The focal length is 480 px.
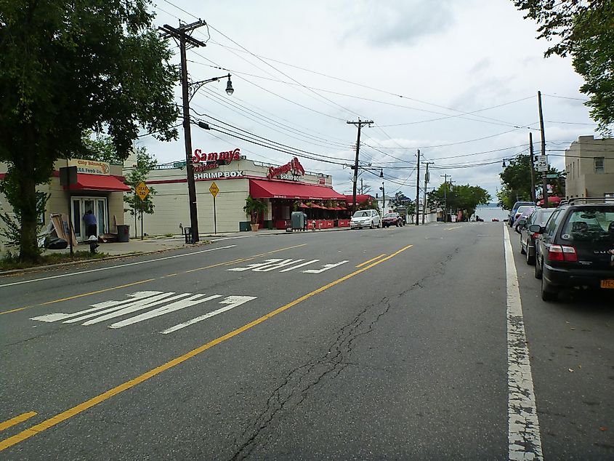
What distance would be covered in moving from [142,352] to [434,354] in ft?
11.0

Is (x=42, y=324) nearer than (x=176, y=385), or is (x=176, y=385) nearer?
(x=176, y=385)

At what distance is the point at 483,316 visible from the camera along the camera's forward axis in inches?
286

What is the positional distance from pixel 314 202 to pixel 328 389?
42.4 meters

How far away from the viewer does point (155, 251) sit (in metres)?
20.2

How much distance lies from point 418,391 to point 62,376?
3.48 metres

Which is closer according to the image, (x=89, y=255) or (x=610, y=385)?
(x=610, y=385)

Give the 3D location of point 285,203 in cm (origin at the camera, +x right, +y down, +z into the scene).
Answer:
(-198, -248, 4397)

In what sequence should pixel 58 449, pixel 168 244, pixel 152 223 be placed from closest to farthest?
1. pixel 58 449
2. pixel 168 244
3. pixel 152 223

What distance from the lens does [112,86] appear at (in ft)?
50.4

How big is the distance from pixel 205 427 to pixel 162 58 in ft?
49.0

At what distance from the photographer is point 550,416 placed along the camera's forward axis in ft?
12.8

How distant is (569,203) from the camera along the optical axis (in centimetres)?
871

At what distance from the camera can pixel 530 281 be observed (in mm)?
10578

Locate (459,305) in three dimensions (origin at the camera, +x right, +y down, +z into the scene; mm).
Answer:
(2547, 1243, 8070)

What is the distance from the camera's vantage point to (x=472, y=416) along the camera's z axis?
3.88 meters

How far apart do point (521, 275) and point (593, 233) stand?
4.09 m

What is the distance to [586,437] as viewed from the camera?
3531 mm

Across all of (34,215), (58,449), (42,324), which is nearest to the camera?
(58,449)

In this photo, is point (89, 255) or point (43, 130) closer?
point (43, 130)

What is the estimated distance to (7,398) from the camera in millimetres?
4297

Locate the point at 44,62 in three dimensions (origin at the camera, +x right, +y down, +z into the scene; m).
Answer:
(-7.32, -4.69, 13.48)

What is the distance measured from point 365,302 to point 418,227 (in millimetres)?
31225
